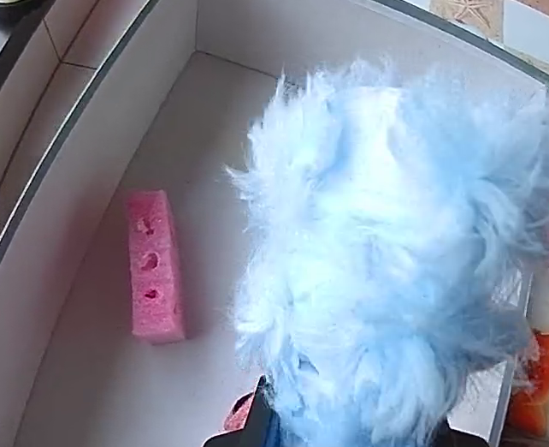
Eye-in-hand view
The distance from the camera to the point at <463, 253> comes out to 6.9 centimeters.
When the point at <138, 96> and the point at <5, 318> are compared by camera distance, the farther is the point at <138, 96>.
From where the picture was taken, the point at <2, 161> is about 84.1 centimeters away.
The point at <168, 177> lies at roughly 29.9 centimeters from the camera.
